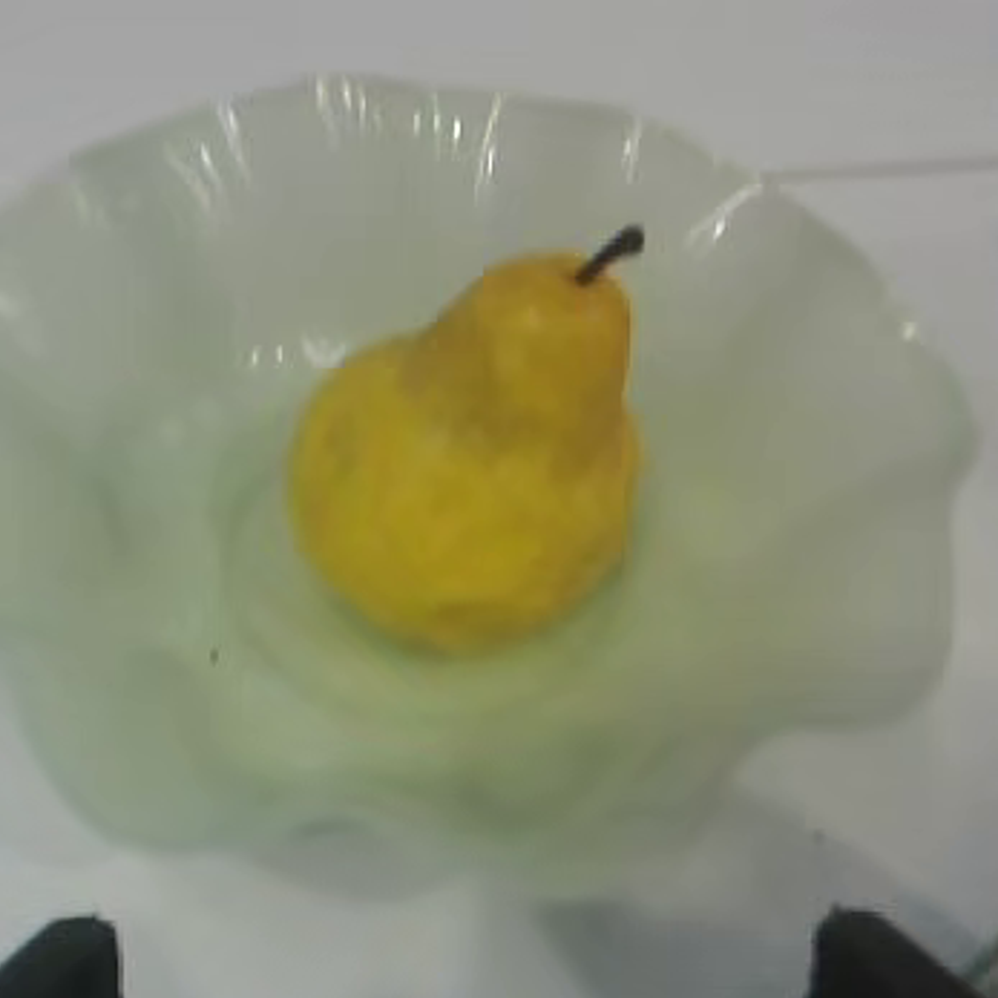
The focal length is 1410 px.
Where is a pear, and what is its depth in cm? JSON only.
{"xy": [467, 458], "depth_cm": 26.2}
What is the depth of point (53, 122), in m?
0.41
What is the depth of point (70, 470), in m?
0.31
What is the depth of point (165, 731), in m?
0.29
